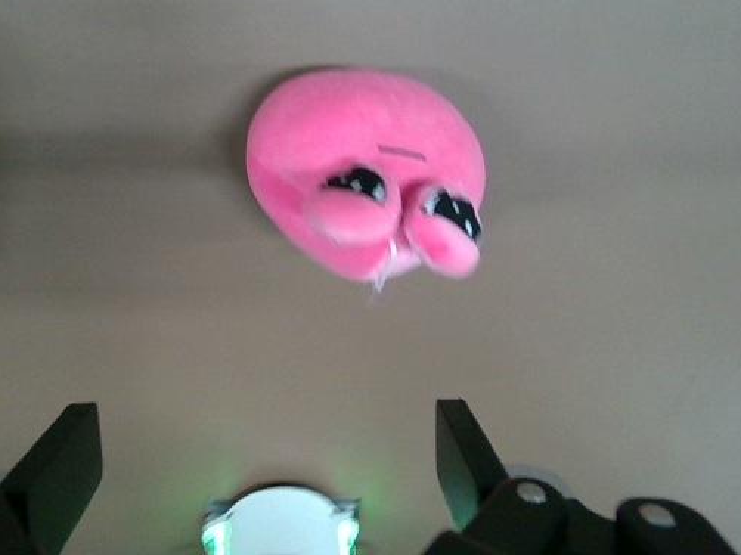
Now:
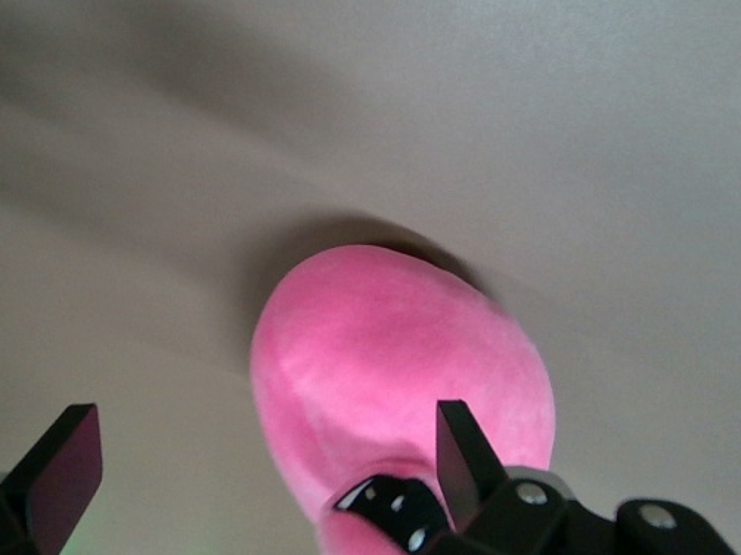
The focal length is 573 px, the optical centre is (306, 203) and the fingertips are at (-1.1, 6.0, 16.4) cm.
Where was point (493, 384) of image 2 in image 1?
[392, 106]
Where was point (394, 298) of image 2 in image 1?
[310, 89]
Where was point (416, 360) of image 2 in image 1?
[333, 110]
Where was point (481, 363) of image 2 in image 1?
[380, 96]
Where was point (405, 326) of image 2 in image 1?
[320, 97]
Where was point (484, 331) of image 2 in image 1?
[376, 79]
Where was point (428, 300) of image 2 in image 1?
[332, 80]
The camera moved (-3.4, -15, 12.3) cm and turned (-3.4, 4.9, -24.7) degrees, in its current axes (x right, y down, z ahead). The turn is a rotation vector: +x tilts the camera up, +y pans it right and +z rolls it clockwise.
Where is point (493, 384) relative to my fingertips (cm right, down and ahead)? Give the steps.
Match in image 1: (392, 106)
Lens distortion: small
Without the rotation = (392, 106) rotated by (3.4, -4.9, 24.7) degrees = (384, 108)
Shift in y = 108 - 384 = -276 px
Pixels from centre = 108 - 203 = -95 px
Depth = (focal length * move down - pixels from centre * move ahead) / shift = (573 * (-15) - (-95) * 12.3) / (-276) = (-8595 - (-1168.5)) / (-276) = -7426.5 / (-276) = 26.9 cm
Right of the camera ~ 8.9 cm
Down from the camera ~ 8.6 cm
From the fingertips = (right, down, depth) - fingertips = (8.9, 8.6, 26.9) - (-1.1, 6.0, 16.4) = (10.0, 2.6, 10.5) cm
If I closed now, would that point be between the fingertips? no
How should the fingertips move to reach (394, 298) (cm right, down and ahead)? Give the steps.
Match in image 1: (310, 89)
Lens distortion: small
Without the rotation = (310, 89) rotated by (3.4, -4.9, 24.7) degrees = (317, 56)
Shift in y = 56 - 298 = -242 px
Pixels from centre = 56 - 203 = -147 px
Depth = (focal length * move down - pixels from centre * move ahead) / shift = (573 * (-15) - (-147) * 12.3) / (-242) = (-8595 - (-1808.1)) / (-242) = -6786.9 / (-242) = 28.0 cm
Right of the camera = (x - centre x) * depth / focal length = (394 - 306) * 28.0 / 573 = 4.3 cm
Down from the camera = (y - centre y) * depth / focal length = (298 - 203) * 28.0 / 573 = 4.6 cm
From the fingertips = (right, down, depth) - fingertips = (4.3, 4.6, 28.0) - (-1.1, 6.0, 16.4) = (5.4, -1.4, 11.6) cm
If I closed now, would that point be between the fingertips? no
